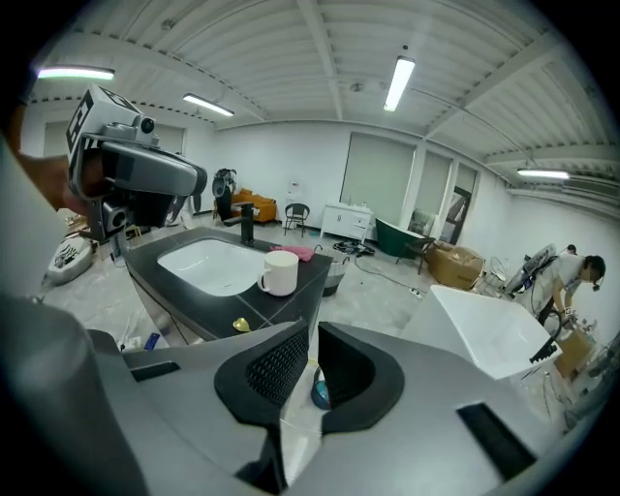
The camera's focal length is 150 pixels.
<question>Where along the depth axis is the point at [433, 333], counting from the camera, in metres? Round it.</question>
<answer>Roughly 0.67 metres from the viewpoint.</answer>
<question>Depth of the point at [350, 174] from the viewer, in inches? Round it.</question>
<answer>Depth: 127 inches.</answer>
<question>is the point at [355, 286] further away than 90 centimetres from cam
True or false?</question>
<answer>true</answer>
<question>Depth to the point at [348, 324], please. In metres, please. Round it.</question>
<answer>Estimated at 1.22 metres.</answer>
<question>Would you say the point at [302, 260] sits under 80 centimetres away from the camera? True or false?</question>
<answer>true</answer>
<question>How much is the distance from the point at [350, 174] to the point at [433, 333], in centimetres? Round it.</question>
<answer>roughly 347 centimetres</answer>
